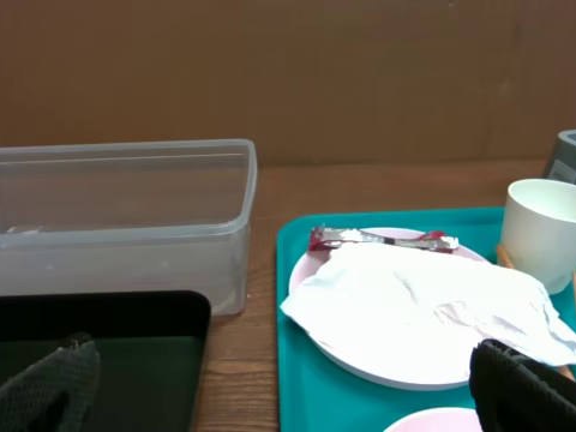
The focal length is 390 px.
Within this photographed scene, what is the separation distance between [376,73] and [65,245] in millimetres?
450

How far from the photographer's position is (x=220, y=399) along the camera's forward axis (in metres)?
0.27

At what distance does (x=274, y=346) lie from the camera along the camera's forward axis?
307 millimetres

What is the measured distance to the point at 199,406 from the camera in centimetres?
26.3

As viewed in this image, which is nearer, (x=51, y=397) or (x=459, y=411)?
(x=51, y=397)

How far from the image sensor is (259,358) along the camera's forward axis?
0.30 m

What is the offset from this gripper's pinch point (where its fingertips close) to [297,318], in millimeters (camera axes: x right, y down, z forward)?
(8, 41, 189)

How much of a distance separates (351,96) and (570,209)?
0.32m

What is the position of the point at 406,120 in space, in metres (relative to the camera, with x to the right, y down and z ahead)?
(0.177, -0.143, 0.584)

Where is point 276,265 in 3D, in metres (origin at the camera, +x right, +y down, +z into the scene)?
(-0.012, 0.050, 0.397)

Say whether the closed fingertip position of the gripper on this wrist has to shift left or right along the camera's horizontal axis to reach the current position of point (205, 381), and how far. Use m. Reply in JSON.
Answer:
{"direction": "left", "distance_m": 0.058}

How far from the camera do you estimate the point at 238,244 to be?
290 millimetres

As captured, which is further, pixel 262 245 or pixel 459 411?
pixel 262 245

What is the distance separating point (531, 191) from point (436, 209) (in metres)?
0.14

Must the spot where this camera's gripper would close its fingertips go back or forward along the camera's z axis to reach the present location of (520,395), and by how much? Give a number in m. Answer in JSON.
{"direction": "back", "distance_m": 0.019}

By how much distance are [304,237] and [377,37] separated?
0.30m

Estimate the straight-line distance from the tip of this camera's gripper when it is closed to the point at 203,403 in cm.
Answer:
20.2

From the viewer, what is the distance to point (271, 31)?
0.52m

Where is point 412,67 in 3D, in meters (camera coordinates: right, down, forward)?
(0.174, -0.207, 0.544)

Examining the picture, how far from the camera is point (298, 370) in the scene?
0.926ft

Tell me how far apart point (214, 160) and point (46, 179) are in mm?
193

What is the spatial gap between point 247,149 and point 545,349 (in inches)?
12.10

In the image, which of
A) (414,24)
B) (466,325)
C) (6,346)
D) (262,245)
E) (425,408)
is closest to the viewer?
(425,408)

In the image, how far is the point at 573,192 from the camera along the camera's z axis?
334 mm

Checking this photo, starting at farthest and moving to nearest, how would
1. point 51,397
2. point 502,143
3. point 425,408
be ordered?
point 502,143 → point 425,408 → point 51,397

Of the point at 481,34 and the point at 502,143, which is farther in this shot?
the point at 502,143

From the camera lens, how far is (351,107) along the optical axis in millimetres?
574
